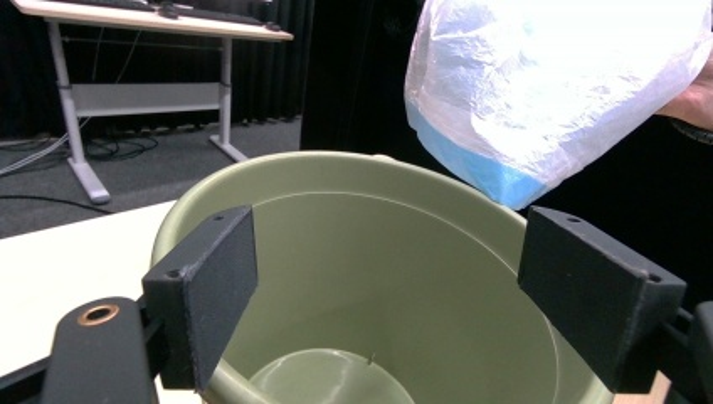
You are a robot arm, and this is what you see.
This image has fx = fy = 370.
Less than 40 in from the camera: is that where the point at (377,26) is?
no
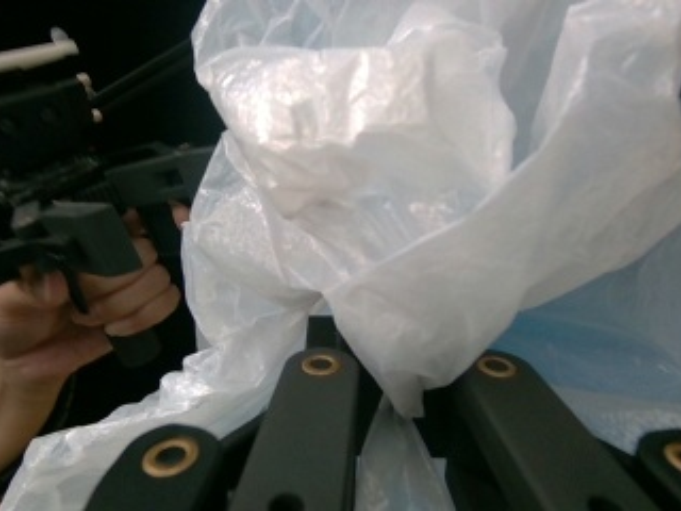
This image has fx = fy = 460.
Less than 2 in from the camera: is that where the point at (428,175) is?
no
